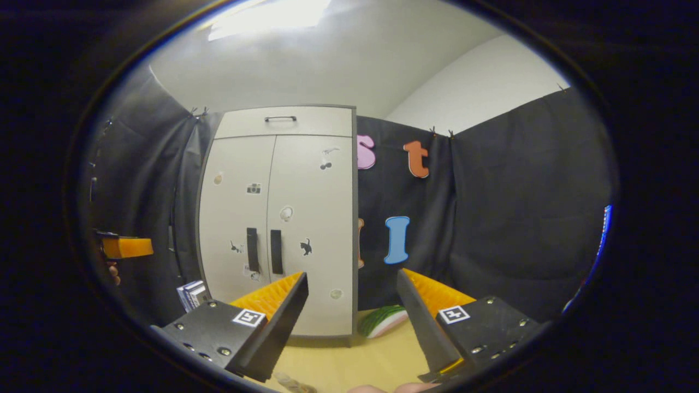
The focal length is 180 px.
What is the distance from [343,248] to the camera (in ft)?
1.607

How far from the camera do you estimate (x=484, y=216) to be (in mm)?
832

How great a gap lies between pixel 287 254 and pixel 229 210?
23.6cm

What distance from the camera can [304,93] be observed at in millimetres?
1916

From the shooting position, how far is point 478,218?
0.870 meters

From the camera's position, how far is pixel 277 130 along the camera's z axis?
51.9 cm

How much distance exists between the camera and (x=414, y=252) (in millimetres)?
934

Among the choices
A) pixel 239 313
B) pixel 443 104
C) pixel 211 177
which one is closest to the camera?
pixel 239 313

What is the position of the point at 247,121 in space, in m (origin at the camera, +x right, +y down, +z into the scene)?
(-0.376, -0.325, 0.501)

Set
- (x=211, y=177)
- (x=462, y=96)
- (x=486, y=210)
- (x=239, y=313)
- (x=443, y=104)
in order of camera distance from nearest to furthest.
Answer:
(x=239, y=313) < (x=211, y=177) < (x=486, y=210) < (x=462, y=96) < (x=443, y=104)

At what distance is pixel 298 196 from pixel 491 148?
3.779 feet

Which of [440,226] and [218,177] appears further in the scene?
[440,226]

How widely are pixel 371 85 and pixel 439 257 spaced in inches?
90.26

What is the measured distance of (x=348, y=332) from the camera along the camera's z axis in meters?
0.436

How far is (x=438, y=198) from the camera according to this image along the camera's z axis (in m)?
1.017

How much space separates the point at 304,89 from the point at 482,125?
2109mm

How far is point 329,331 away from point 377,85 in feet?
8.597

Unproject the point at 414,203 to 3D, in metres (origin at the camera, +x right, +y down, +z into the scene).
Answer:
(0.376, 0.019, 0.978)

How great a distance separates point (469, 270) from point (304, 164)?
1.124 meters

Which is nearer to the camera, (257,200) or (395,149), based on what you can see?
(257,200)

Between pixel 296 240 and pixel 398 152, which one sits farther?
pixel 398 152

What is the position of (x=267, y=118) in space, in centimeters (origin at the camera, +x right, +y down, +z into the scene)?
(-29.5, -33.3, 51.2)

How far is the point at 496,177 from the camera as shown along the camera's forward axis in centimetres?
77.6
